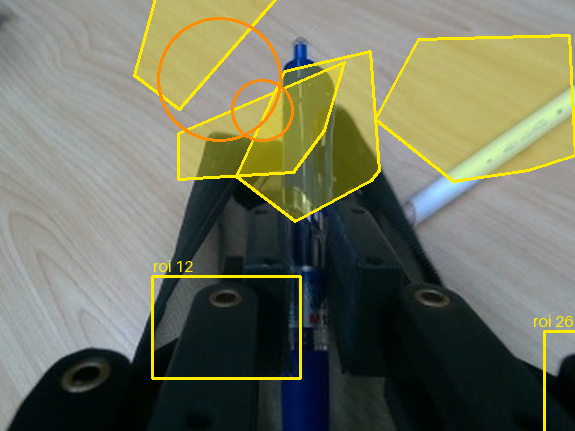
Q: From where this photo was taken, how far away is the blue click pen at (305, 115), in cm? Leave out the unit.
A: 11.0
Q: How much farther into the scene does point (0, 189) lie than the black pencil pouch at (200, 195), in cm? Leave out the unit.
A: 10.0
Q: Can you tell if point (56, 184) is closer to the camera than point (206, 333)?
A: no
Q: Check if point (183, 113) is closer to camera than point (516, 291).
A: no
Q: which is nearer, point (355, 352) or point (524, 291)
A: point (355, 352)
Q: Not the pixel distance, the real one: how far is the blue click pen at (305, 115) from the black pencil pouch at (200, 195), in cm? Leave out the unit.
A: 6.1
